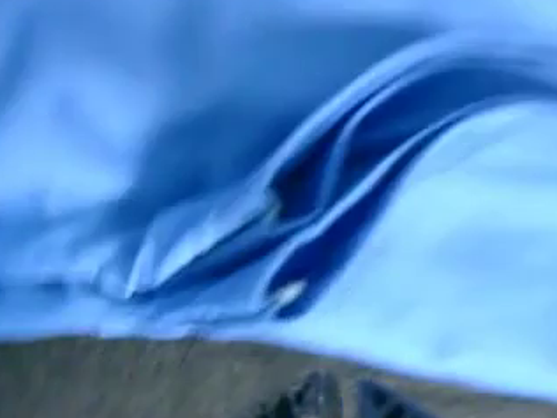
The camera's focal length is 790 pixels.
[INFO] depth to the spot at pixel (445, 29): 17.7 centimeters
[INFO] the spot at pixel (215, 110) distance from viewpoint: 18.5 centimeters
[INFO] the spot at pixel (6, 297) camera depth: 19.4 centimeters
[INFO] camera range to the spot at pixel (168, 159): 18.6 centimeters
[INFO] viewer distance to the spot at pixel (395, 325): 18.7 centimeters
